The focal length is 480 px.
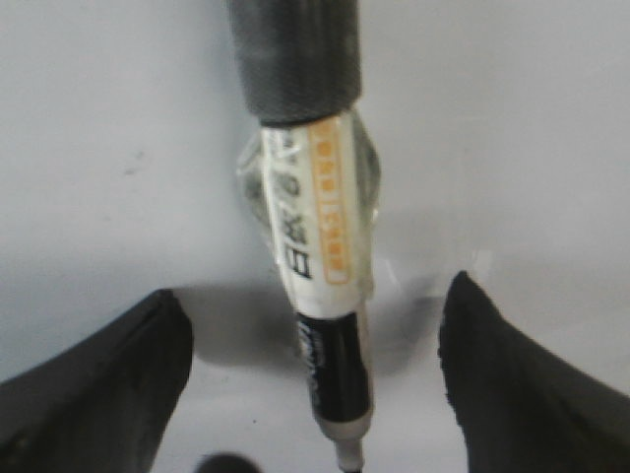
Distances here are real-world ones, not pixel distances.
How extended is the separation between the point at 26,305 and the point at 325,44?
9.8 centimetres

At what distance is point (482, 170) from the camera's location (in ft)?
0.381

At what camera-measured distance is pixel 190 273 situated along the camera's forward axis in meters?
0.119

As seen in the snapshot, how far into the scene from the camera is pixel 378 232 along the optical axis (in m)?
0.120

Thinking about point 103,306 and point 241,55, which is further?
point 103,306

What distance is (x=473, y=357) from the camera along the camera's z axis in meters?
0.099

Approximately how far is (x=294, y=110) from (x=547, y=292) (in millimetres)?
101

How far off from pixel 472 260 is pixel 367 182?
0.057 meters

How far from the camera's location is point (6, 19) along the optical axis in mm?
89

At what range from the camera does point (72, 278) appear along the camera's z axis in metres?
0.116

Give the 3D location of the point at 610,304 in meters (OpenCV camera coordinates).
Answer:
(0.086, 0.026, 0.141)

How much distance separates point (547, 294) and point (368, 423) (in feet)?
0.209

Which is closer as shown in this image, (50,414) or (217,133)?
(50,414)

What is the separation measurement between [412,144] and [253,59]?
2.06 inches

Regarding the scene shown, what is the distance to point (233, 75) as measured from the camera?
0.099m

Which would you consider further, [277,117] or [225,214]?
[225,214]

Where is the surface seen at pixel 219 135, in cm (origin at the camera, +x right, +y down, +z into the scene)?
(-2.1, -1.7, 10.4)

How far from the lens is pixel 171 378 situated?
10.9 centimetres

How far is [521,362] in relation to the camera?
0.082 meters

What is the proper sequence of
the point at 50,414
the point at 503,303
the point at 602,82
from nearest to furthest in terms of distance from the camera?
the point at 50,414
the point at 602,82
the point at 503,303

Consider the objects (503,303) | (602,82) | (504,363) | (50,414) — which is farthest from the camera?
(503,303)

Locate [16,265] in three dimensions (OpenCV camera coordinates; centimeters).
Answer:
(-6.9, 1.2, 11.2)

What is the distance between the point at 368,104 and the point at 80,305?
0.085 m
